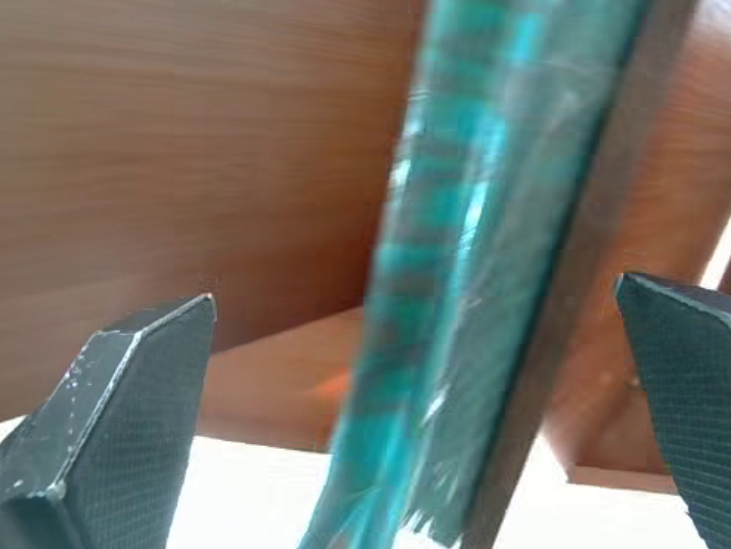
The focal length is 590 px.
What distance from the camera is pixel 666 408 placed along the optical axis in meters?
0.09

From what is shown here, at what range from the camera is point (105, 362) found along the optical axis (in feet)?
0.23

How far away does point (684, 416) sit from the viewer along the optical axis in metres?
0.08

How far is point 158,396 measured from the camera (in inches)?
3.07

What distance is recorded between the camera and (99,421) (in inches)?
2.53

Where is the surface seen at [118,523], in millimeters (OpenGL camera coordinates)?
(-29, -29, -67)

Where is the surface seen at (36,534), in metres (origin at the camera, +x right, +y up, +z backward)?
(-0.034, -0.027, -0.059)

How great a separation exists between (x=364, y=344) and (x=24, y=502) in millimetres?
51

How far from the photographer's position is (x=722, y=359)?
0.07 m

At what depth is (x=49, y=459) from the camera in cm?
6.0

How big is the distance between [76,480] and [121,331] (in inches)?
0.89

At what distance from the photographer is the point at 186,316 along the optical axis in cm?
9.1

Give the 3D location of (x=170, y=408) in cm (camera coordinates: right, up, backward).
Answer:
(-2.8, -1.9, -8.2)

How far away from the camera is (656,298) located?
0.09 m
